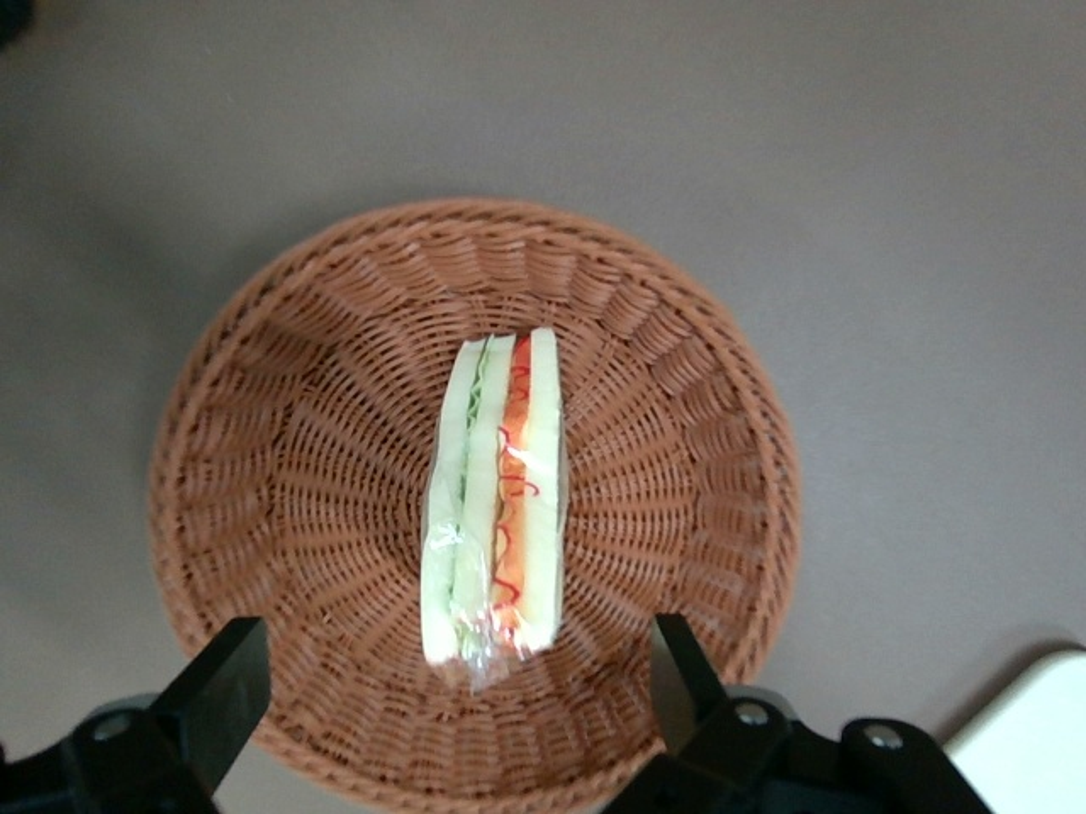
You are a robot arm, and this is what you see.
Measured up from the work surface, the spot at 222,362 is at 5 cm.
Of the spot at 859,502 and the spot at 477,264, the spot at 477,264 is higher.
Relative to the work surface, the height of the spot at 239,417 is 3 cm.
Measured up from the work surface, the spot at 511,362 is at 4 cm.
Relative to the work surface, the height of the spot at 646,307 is 4 cm.
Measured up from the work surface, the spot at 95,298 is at 0 cm.
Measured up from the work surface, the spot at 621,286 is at 4 cm.
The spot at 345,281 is 4 cm above the work surface.
